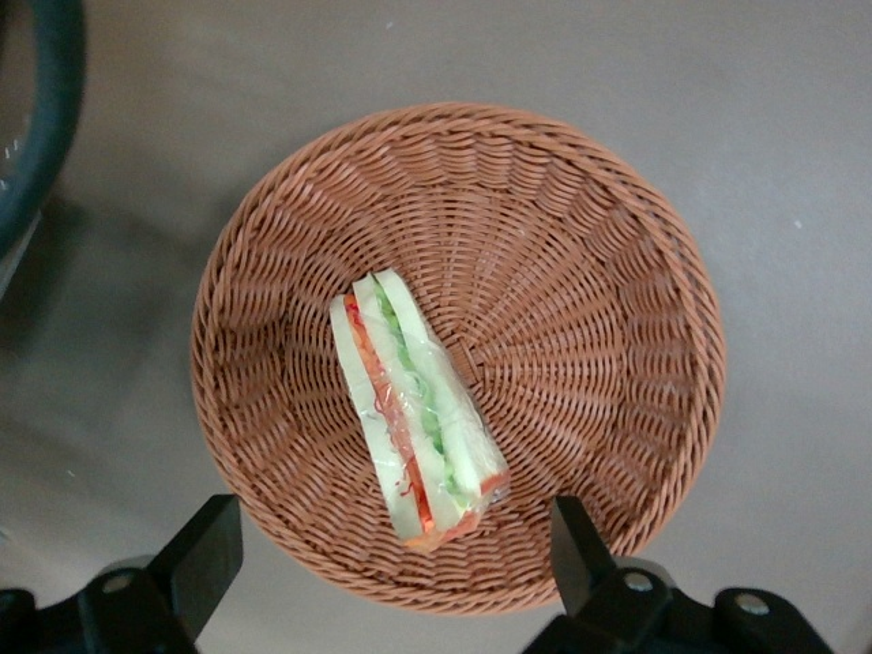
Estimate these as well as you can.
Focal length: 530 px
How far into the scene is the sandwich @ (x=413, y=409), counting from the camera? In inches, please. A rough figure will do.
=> Approximately 10 in.
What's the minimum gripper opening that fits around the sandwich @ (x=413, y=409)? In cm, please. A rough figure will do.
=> Approximately 6 cm.
